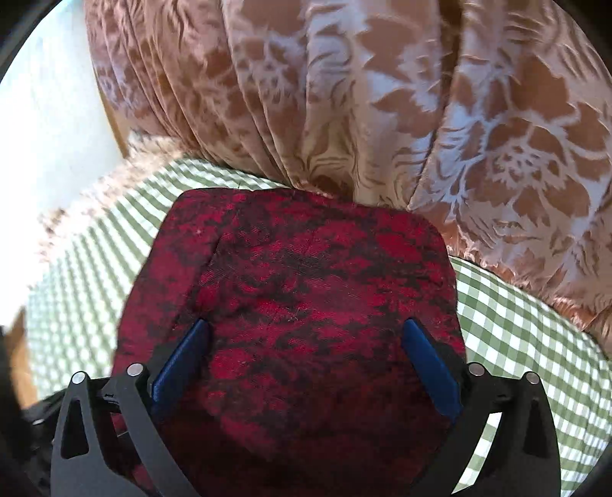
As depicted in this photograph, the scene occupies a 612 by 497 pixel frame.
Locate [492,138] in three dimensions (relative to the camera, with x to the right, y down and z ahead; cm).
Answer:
(18.4, -11.6, 15.7)

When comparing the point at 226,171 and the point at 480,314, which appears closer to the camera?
the point at 480,314

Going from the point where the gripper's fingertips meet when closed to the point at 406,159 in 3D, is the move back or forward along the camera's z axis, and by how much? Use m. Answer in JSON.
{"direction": "forward", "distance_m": 0.081}

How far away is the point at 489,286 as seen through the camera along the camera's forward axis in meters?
0.211

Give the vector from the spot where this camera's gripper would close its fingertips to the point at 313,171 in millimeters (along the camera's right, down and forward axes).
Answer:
(8, -157, 196)

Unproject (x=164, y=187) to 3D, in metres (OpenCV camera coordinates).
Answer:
(-0.282, -0.136, 0.395)

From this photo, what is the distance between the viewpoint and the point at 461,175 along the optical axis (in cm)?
20.6

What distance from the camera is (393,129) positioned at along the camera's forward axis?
18.6 centimetres

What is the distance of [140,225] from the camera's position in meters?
0.333

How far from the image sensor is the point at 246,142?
0.339m

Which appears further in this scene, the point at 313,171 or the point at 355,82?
the point at 313,171

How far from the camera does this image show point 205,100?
28.5cm

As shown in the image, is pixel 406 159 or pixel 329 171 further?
pixel 329 171

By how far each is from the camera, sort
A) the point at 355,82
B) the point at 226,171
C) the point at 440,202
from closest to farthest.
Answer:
1. the point at 355,82
2. the point at 440,202
3. the point at 226,171

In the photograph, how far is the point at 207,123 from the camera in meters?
0.332

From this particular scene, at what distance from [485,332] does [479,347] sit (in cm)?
2.0

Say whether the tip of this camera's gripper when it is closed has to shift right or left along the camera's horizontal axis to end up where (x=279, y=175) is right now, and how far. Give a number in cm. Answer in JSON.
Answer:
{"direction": "left", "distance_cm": 4.5}

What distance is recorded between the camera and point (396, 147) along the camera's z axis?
20.5 cm

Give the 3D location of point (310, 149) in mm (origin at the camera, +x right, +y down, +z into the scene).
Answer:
(5, -137, 284)

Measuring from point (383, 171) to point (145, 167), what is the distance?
0.608 m

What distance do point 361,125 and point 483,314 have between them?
0.230 m

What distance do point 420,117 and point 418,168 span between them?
0.194 feet

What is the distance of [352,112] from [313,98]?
0.044m

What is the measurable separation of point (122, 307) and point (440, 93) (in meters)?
0.418

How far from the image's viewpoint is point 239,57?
183mm

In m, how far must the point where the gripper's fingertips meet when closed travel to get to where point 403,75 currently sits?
0.196

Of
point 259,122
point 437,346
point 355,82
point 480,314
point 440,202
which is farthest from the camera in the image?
point 259,122
